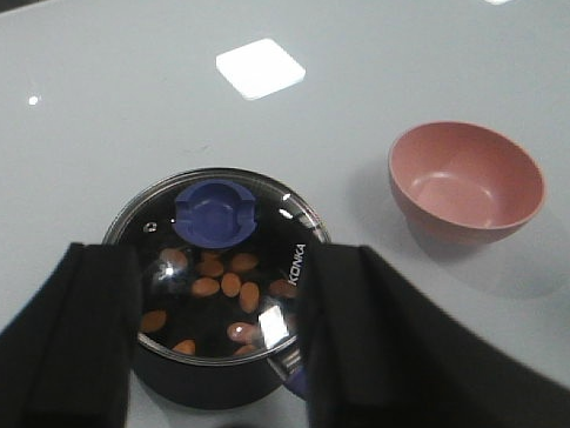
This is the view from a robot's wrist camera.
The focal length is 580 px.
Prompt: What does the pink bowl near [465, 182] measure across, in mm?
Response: 133 millimetres

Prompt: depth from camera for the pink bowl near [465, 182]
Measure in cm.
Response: 56.9 centimetres

